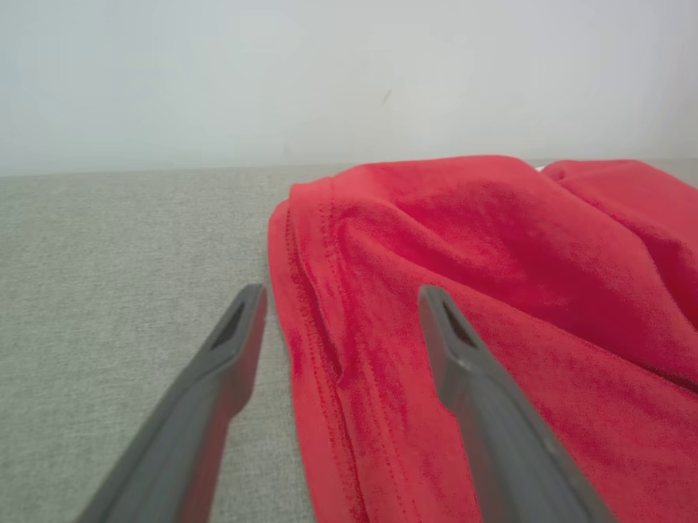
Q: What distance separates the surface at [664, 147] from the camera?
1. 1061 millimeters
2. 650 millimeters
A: 2
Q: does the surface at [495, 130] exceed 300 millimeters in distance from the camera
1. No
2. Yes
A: 2
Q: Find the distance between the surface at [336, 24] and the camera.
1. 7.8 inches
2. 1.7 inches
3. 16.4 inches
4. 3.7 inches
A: 3
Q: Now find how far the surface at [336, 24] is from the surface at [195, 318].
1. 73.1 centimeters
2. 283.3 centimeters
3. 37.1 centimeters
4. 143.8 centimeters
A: 3
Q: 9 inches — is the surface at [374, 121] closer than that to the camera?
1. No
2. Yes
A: 1
